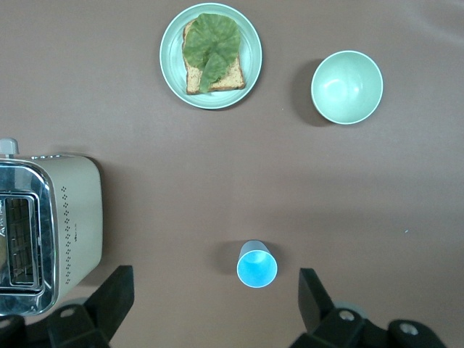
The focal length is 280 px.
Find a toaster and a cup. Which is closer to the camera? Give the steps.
Toaster: pixel (51, 192), depth ≈ 42.2 cm
Cup: pixel (257, 264), depth ≈ 58.6 cm
Compare the depths: 42.2 < 58.6
Answer: toaster
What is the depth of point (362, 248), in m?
0.62
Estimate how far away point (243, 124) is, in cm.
58.4
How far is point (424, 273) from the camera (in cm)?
62.7
